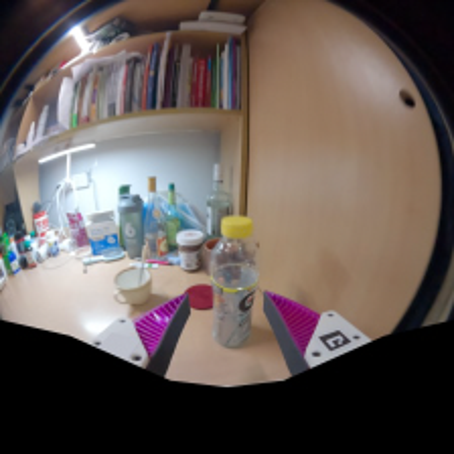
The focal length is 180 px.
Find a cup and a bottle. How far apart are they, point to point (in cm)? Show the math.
Cup: at (128, 290), depth ≈ 31.4 cm
Bottle: at (234, 258), depth ≈ 21.9 cm
Offset across the image ≈ 23.9 cm
Depth offset = 31.4 − 21.9 = 9.5 cm
Straight-line distance = √(offset across the image² + depth offset²) = √(23.9² + 9.5²) = 25.7 cm
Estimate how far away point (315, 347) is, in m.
0.062
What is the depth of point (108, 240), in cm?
57.4
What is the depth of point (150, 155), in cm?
72.3
